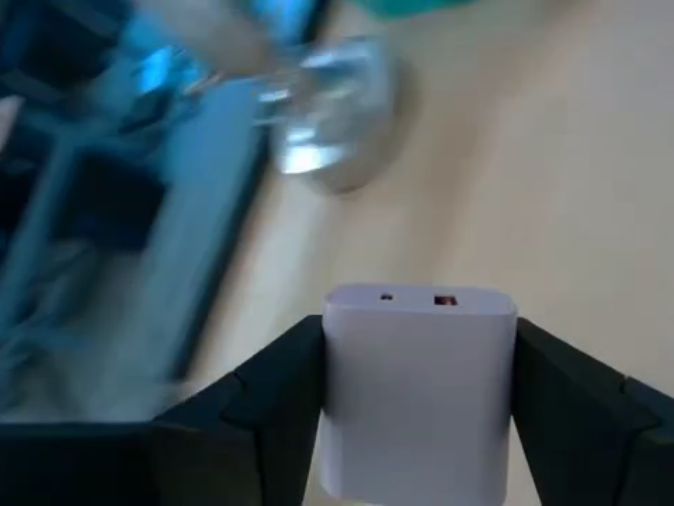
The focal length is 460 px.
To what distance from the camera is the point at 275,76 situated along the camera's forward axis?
333 millimetres

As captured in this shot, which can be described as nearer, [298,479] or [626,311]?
[298,479]

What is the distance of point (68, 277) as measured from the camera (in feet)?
10.283

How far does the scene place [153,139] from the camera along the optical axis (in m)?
3.166

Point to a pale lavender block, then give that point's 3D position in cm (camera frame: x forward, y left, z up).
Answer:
[417,380], at (8.9, -1.6, -2.5)

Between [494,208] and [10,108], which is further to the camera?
[10,108]

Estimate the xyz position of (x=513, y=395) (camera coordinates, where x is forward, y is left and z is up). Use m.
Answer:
(0.091, -0.036, -0.029)

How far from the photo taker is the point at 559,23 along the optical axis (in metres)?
0.286

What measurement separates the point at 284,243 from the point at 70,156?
8.859 feet

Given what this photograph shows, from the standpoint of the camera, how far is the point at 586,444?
6.5 cm

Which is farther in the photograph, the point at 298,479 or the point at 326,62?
the point at 326,62

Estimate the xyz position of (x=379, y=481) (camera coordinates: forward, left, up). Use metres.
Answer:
(0.094, -0.009, -0.048)

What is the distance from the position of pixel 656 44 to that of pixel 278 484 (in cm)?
29.3

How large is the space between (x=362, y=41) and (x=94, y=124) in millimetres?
3383

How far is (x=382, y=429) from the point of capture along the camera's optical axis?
92 millimetres

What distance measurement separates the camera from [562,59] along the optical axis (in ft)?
0.906

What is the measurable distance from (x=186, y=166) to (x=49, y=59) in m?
1.264

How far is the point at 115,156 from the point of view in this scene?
2701 mm
